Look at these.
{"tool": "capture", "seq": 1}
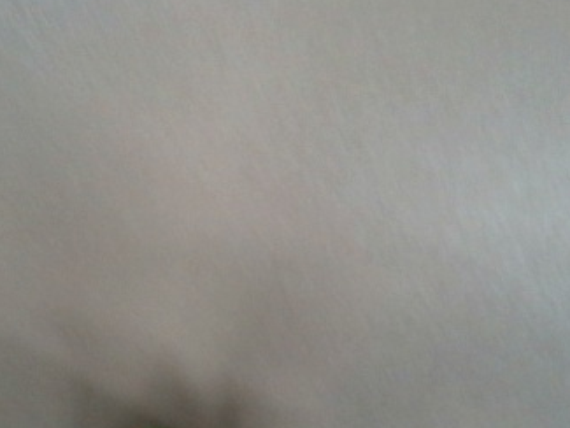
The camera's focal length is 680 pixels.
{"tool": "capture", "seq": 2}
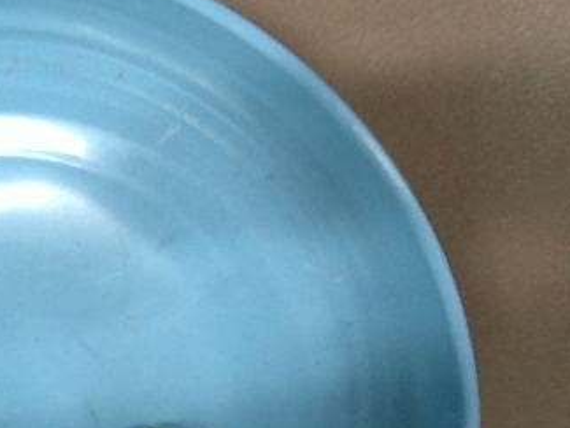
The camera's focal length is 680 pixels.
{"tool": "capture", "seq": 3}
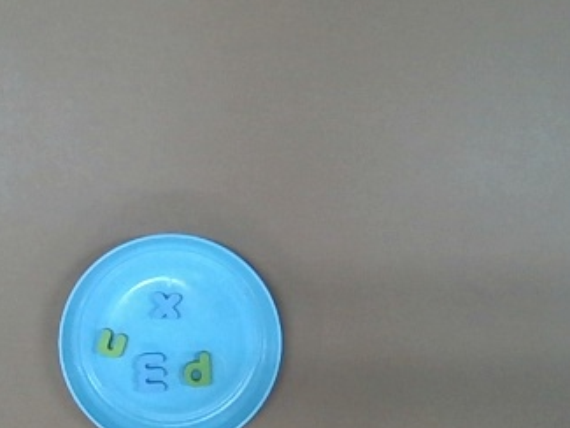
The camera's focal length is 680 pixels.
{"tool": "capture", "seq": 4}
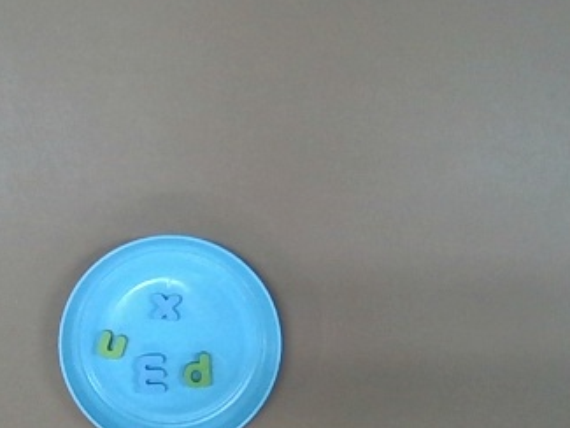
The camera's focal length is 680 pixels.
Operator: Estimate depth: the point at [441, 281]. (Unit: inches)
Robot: 25.9 inches
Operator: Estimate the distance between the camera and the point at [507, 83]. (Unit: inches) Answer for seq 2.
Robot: 5.9 inches
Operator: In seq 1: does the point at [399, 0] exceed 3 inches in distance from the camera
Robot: yes
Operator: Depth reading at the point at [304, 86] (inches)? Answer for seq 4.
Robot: 25.0 inches
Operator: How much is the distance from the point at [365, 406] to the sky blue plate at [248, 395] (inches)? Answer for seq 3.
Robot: 4.6 inches
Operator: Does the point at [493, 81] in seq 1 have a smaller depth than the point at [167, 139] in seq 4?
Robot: yes
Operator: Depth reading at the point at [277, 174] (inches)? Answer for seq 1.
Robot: 5.7 inches
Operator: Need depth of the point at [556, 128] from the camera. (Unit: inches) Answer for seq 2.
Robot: 6.0 inches
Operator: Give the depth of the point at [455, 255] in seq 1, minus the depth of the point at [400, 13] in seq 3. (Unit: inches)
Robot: -19.6 inches
